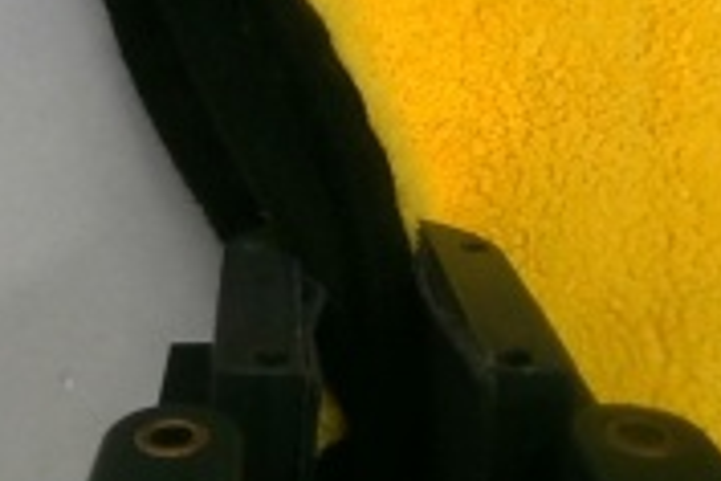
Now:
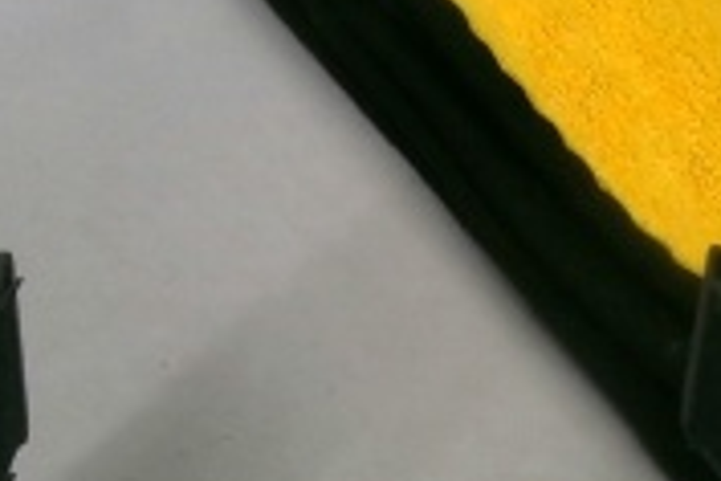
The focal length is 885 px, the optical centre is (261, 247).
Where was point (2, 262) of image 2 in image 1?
on the gripper
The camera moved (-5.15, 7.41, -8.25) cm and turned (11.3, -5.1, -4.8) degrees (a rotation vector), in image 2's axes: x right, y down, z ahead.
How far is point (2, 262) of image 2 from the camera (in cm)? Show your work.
Same point in image 1: it moves with the camera, so can't triangulate
Depth ≈ 9.3 cm
